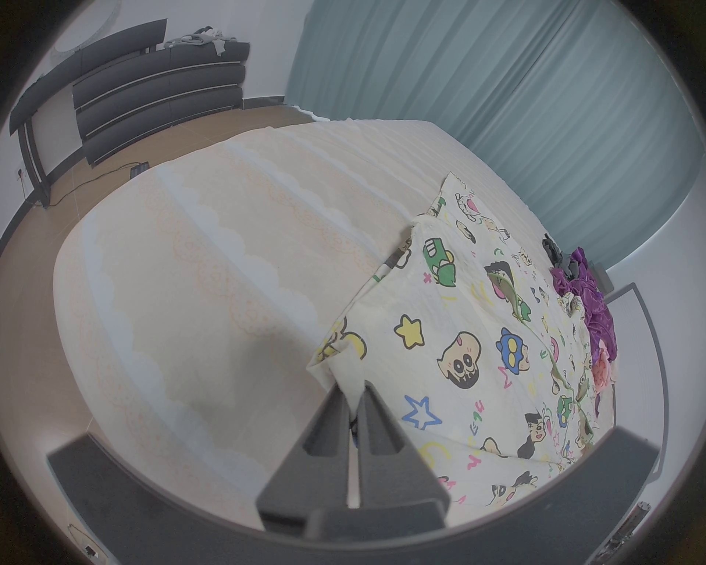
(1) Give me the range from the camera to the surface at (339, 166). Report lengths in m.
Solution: 0.196 m
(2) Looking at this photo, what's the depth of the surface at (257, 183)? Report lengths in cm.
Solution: 13.6 cm
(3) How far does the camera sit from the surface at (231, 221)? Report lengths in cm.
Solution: 10.9 cm
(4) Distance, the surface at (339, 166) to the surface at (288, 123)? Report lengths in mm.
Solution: 1568 mm
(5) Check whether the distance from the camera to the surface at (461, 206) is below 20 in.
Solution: yes
